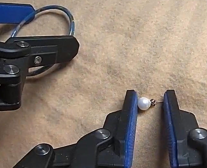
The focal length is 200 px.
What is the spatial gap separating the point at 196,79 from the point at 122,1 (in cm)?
9.2

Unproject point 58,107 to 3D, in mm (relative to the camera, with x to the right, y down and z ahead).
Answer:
(-32, 17, 138)

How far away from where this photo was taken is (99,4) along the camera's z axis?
0.164 m

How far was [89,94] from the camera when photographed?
13.6 centimetres

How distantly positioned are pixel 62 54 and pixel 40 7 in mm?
84

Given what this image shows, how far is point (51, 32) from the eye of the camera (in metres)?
0.165

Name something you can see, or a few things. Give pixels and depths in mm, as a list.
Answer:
- small white pearl earring (143, 104): 119 mm

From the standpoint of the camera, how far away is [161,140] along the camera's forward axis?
0.113 m

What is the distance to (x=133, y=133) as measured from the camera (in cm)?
9.8

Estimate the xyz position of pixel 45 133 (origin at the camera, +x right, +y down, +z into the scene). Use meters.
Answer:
(-0.041, 0.035, 0.133)

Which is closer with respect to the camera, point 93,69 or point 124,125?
point 124,125

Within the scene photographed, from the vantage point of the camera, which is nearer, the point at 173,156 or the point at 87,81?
the point at 173,156

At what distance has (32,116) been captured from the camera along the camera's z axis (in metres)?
0.140

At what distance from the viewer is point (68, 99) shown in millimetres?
138

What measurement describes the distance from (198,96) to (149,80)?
0.112ft

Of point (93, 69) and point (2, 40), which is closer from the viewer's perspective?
point (93, 69)

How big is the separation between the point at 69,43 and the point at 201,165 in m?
0.106

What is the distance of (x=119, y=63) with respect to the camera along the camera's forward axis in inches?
5.45
